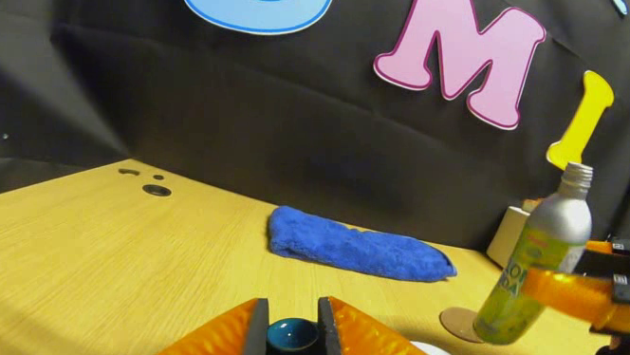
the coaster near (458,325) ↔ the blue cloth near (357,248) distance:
21.2 cm.
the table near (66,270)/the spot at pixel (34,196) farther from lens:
The spot at pixel (34,196).
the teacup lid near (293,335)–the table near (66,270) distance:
23.9 cm.
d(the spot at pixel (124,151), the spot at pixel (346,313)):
64.6 cm.
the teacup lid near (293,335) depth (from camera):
11.9 cm.
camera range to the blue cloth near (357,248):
46.9 cm.
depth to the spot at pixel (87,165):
53.9 cm.
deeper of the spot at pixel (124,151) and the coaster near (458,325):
The spot at pixel (124,151).
